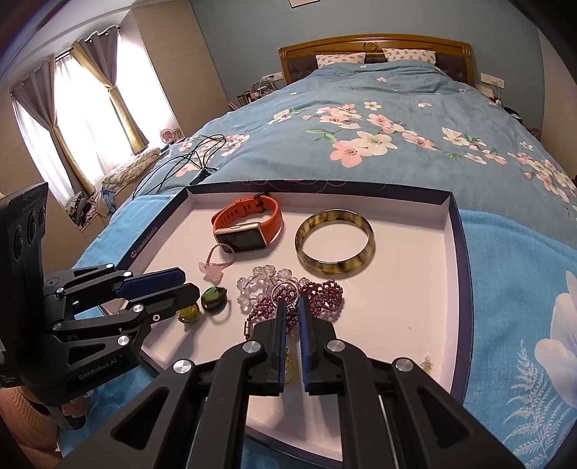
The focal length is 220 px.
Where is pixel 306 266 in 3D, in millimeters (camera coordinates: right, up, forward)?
(13, -13, 166)

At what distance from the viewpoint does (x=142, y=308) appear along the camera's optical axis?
0.362 ft

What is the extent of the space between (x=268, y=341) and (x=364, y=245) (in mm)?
111

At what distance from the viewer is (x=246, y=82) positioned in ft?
6.641

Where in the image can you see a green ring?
(214, 299)

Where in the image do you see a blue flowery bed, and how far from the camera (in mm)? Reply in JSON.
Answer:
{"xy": [397, 119], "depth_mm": 534}

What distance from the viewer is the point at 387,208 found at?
0.171 metres

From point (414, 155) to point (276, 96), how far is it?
1153 mm

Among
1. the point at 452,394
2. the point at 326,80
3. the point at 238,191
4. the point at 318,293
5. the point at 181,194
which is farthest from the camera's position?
the point at 326,80

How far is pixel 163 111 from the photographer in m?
1.782

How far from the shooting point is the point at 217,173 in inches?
19.19

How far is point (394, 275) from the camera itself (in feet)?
0.464

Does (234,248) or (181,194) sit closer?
(234,248)

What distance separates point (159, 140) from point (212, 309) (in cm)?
267.3

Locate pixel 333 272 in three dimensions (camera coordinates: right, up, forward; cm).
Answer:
(3.1, -1.6, 15.3)

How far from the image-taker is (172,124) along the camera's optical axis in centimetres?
190.3

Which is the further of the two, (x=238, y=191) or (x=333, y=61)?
(x=333, y=61)

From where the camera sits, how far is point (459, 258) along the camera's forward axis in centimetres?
11.2

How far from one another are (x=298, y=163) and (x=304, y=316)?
0.357 m

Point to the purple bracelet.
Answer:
(325, 290)
